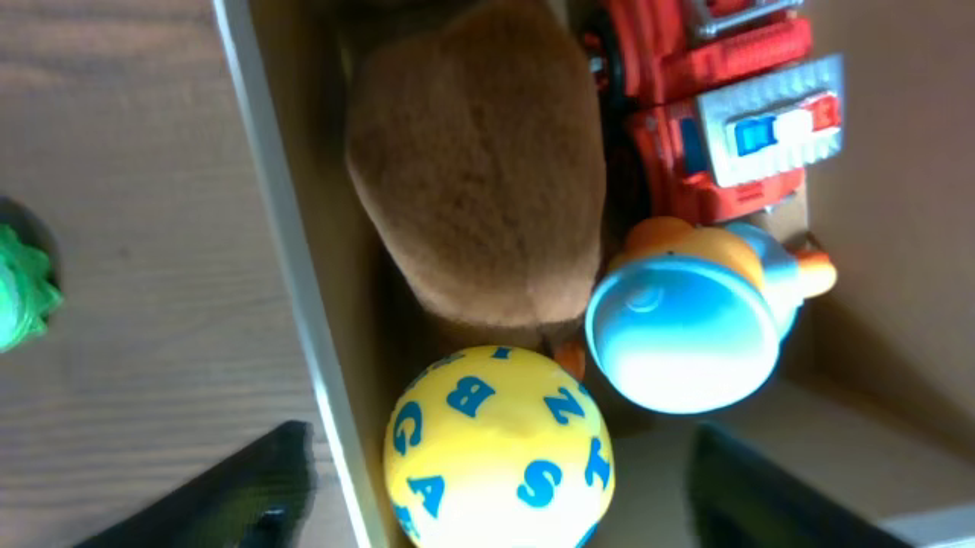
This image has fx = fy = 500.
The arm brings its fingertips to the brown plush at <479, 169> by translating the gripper 0.00 m left, 0.04 m up and 0.05 m forward.
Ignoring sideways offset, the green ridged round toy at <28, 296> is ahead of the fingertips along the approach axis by 0.10 m.
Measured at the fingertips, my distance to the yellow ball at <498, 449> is 0.02 m.
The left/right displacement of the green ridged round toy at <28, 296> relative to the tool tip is 0.18 m left.
